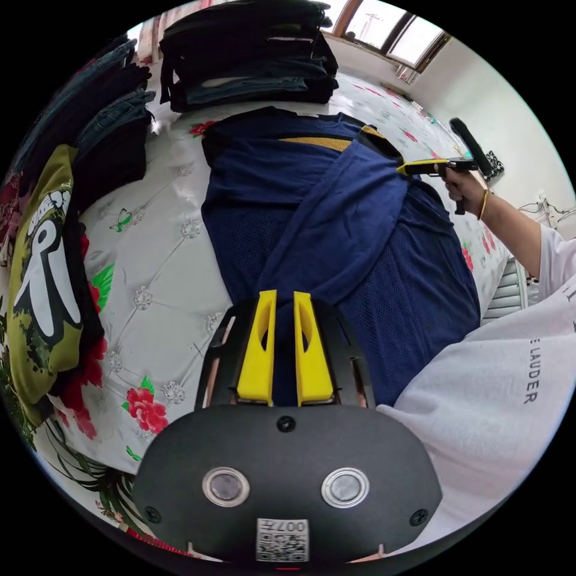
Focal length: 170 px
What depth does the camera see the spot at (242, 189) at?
259 millimeters
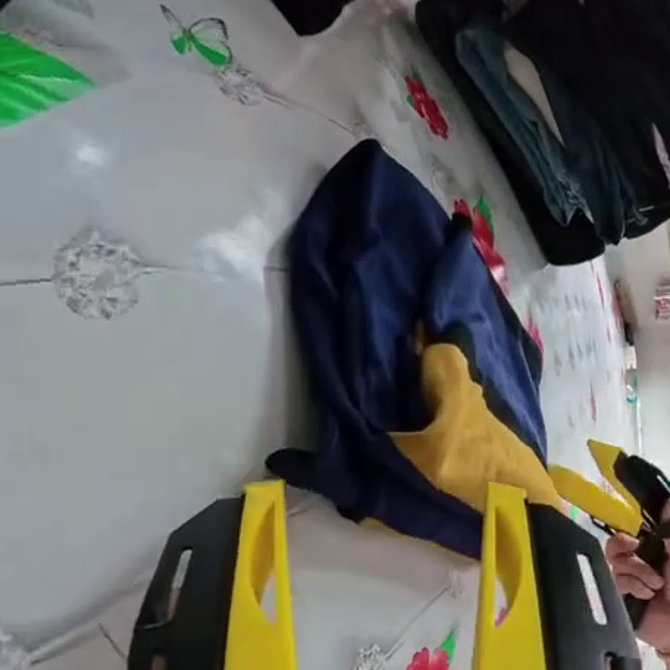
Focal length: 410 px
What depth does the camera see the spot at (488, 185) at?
584 millimeters
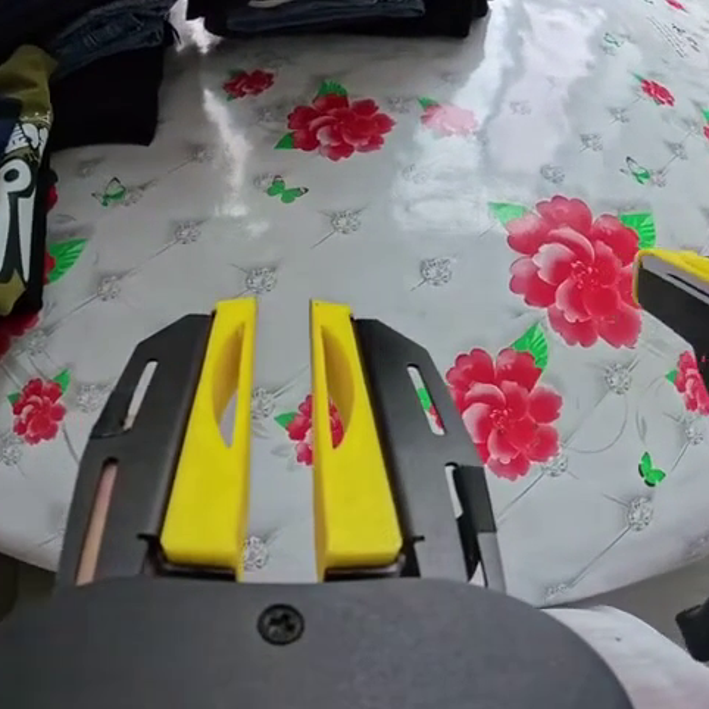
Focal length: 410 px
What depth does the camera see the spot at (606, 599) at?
386 millimeters
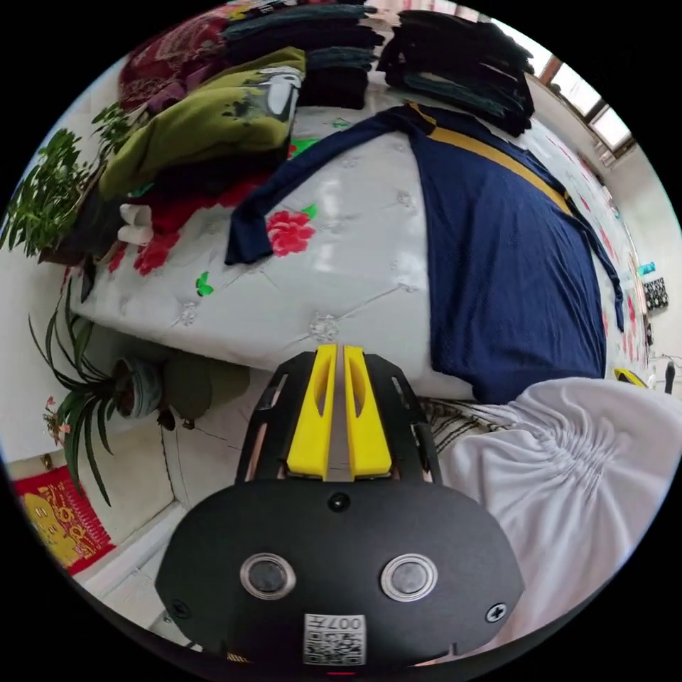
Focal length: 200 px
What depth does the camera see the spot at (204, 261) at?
269 millimeters
